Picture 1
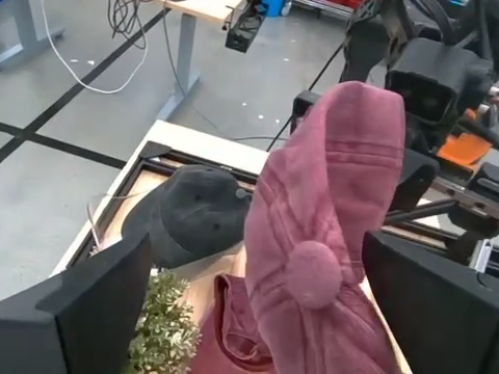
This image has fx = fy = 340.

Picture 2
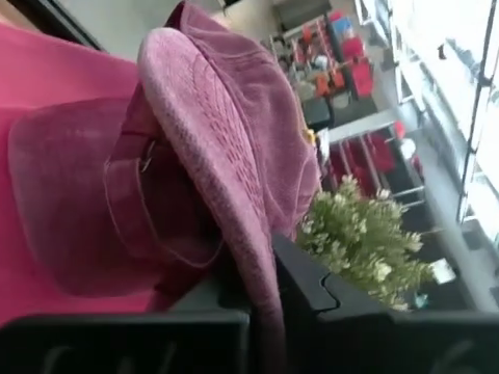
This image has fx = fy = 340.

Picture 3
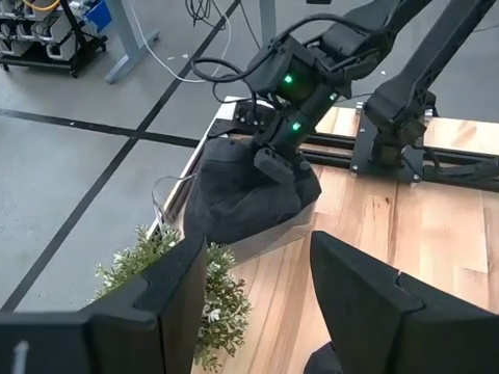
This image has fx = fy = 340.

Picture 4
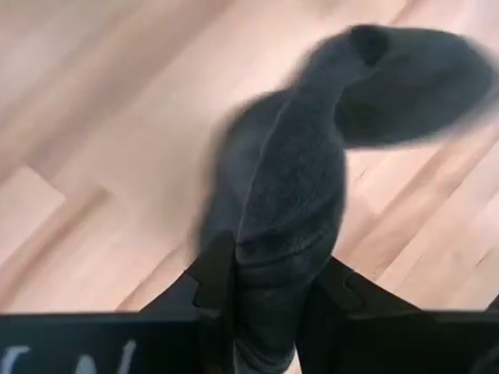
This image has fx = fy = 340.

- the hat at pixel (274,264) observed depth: 3.2 inches
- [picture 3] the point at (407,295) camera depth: 2.6 inches
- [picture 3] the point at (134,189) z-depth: 73.3 inches
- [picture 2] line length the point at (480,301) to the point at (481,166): 66.5 inches
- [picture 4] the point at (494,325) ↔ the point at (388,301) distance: 1.2 inches
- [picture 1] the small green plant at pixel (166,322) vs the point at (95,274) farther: the small green plant at pixel (166,322)
